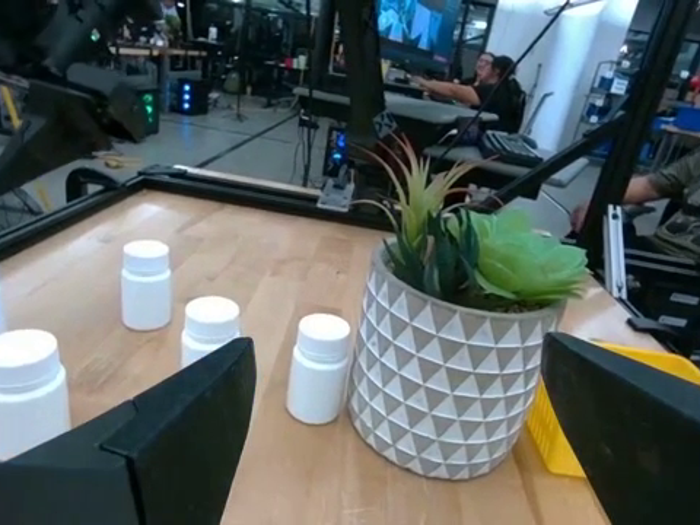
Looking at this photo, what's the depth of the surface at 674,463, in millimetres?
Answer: Measured from the camera, the surface at 674,463 is 67 millimetres away.
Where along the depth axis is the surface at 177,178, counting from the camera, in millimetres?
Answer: The depth of the surface at 177,178 is 785 millimetres.
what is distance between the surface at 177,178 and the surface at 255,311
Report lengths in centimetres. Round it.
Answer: The estimated distance from the surface at 255,311 to the surface at 177,178 is 41 centimetres.
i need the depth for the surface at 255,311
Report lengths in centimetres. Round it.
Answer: The camera sees the surface at 255,311 at a depth of 47 centimetres.
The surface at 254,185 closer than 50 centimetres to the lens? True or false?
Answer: False.
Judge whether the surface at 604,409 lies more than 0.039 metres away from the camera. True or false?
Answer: True.
